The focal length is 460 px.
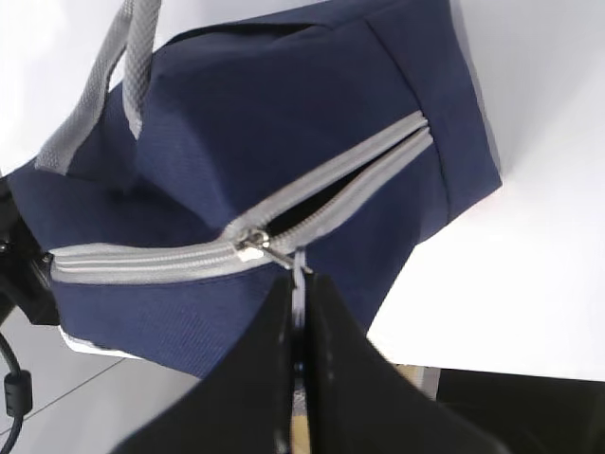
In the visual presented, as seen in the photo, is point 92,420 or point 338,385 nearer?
point 338,385

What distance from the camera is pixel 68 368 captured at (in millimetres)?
1064

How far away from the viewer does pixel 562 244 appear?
0.294 m

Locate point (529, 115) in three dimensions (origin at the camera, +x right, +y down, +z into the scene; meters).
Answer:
(0.138, -0.068, 0.281)

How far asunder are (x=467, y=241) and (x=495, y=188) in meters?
0.048

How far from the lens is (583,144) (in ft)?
0.887

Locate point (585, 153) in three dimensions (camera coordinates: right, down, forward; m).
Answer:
(0.165, -0.043, 0.271)

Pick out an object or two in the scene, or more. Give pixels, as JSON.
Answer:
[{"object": "zipper", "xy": [237, 249]}]

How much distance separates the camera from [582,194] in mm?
279

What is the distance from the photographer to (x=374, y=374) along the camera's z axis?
0.076 m

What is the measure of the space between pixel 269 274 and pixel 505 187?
0.210 meters

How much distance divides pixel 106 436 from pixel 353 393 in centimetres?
121.7

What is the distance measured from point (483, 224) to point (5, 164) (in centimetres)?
66.4

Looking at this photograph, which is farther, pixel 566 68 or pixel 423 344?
pixel 423 344

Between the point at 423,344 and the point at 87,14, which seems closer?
the point at 423,344

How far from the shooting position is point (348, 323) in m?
0.093

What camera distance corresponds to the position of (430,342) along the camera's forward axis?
37.3cm

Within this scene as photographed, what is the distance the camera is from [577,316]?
30.3cm
